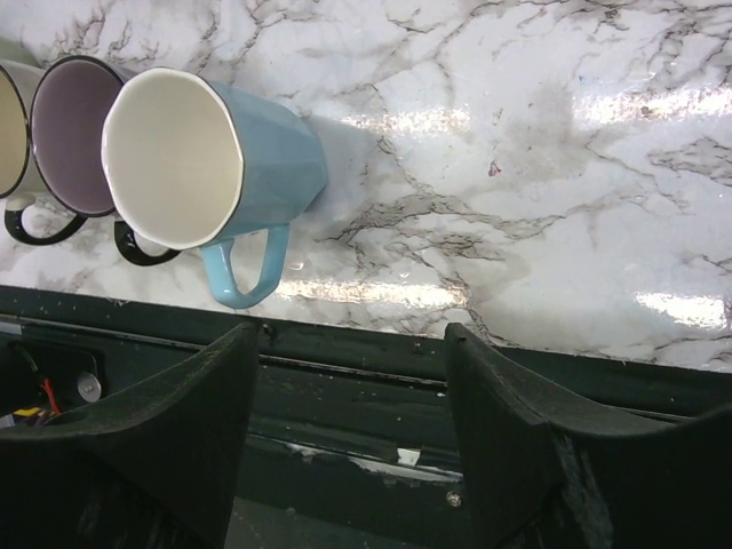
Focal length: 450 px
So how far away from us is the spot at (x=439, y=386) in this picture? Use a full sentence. In camera coordinates, the spot at (x=439, y=386) has a depth of 30.6 cm.
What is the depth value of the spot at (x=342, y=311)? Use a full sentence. From the look of it, the spot at (x=342, y=311) is 31.6 cm from the camera.
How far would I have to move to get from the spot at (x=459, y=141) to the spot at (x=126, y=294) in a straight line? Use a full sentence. The Euclidean distance from the spot at (x=459, y=141) to the spot at (x=126, y=294) measures 30.5 cm.
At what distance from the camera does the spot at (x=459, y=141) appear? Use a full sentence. From the viewpoint of this photo, the spot at (x=459, y=141) is 26.8 cm away.
